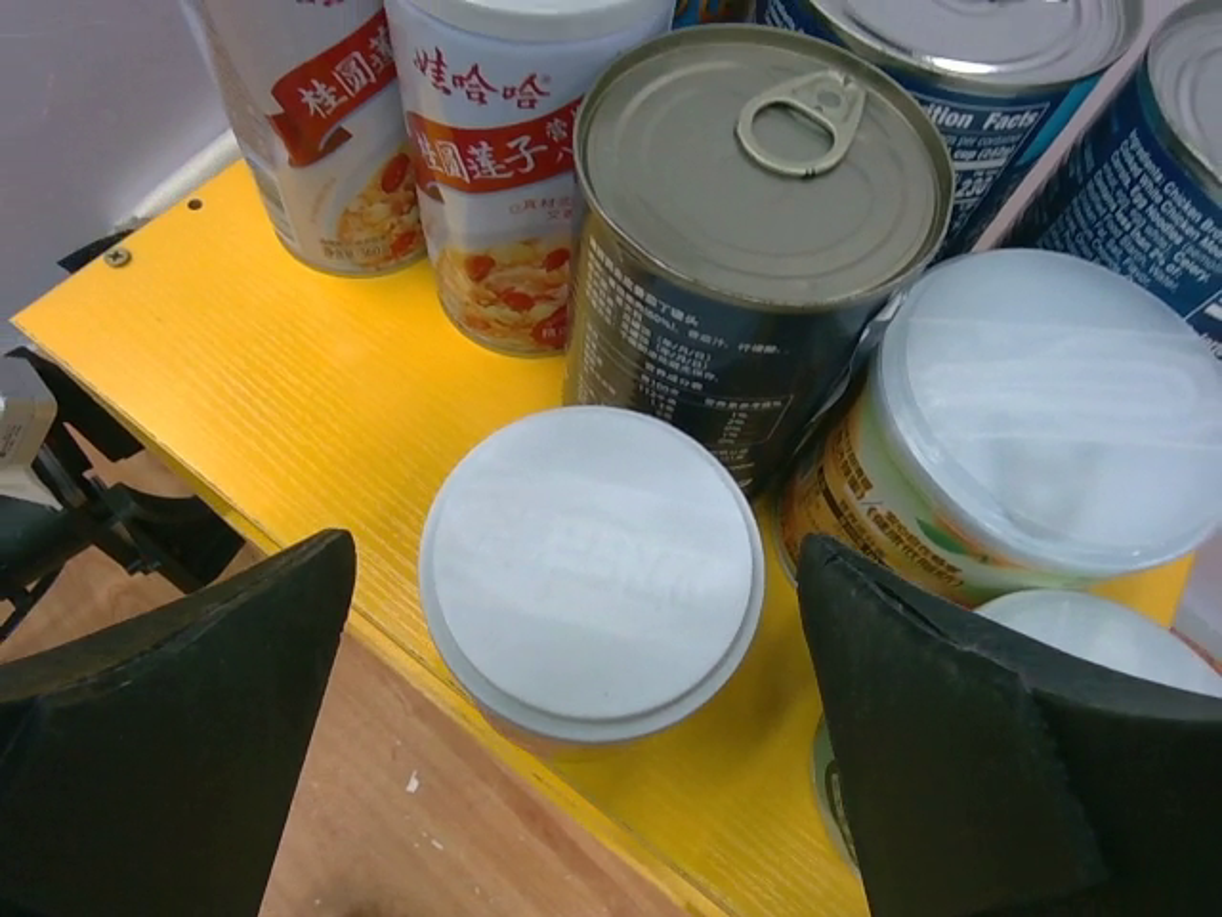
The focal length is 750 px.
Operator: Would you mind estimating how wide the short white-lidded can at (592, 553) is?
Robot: 5.8 cm
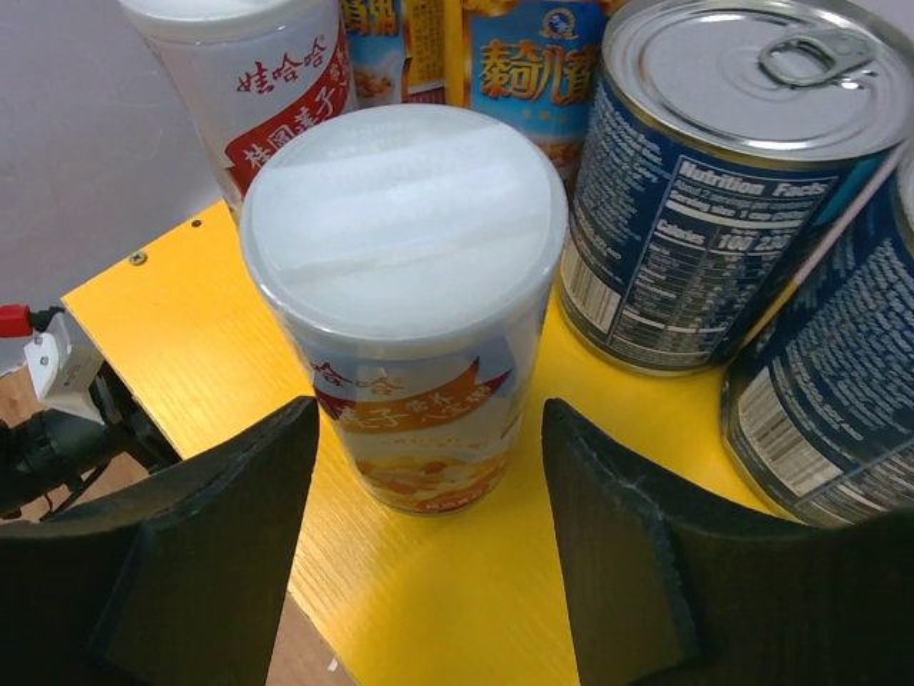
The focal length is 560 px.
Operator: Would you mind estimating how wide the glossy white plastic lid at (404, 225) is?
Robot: 6.3 cm
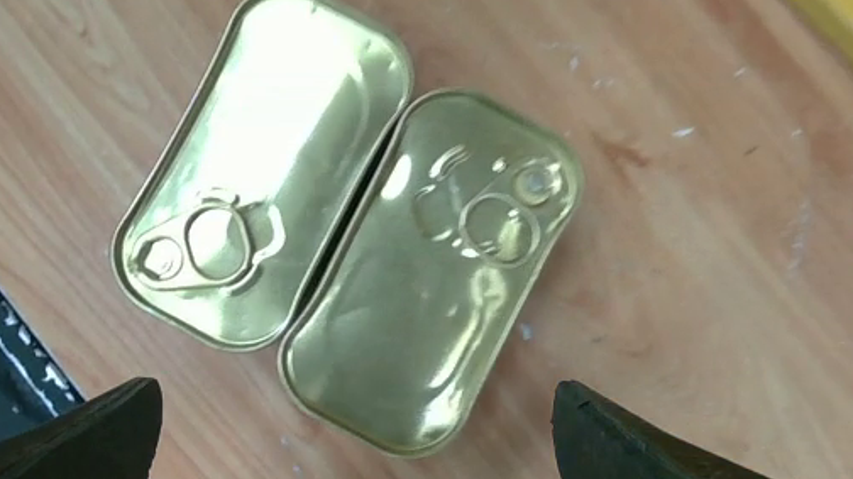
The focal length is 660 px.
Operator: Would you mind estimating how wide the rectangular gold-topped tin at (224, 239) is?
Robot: 5.3 cm
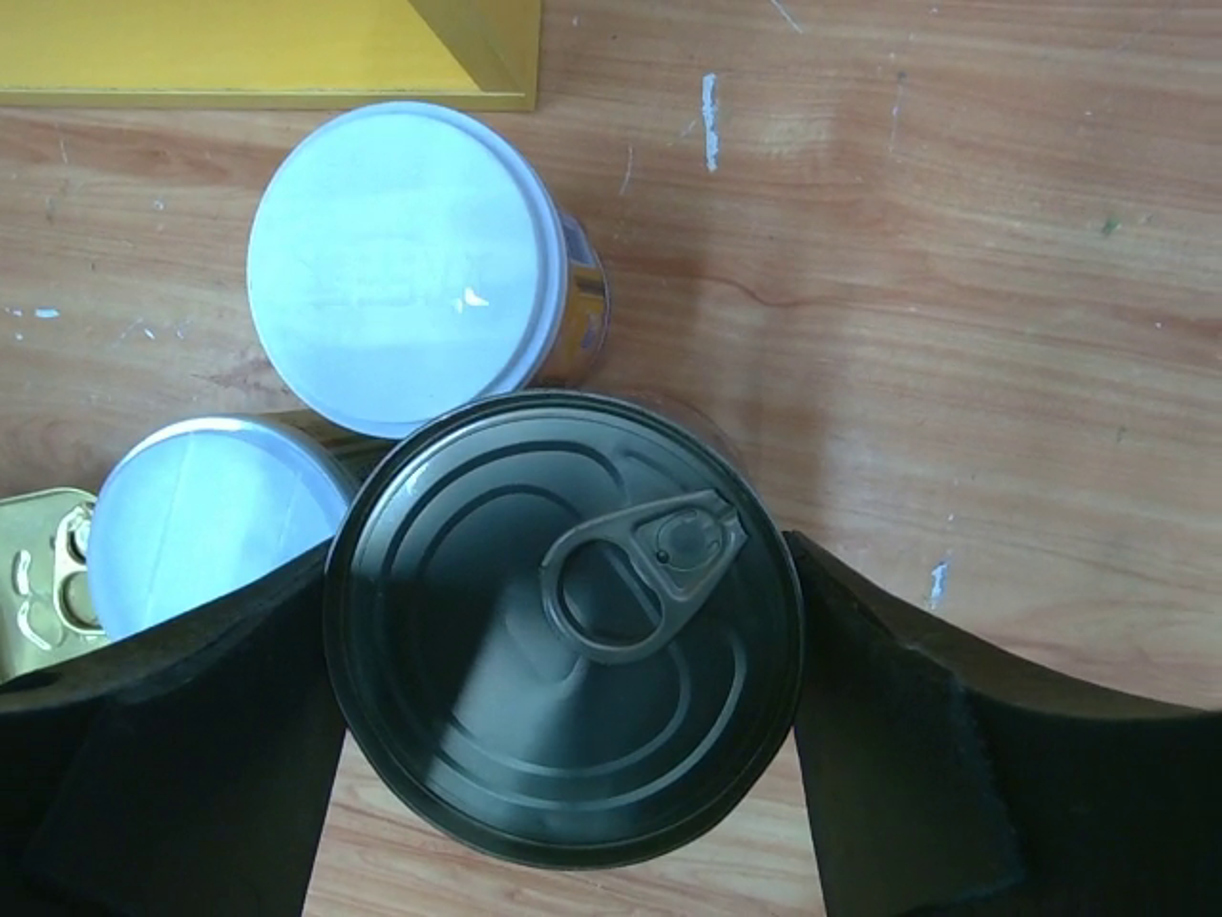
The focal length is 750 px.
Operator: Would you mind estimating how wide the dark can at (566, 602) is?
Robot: 7.1 cm
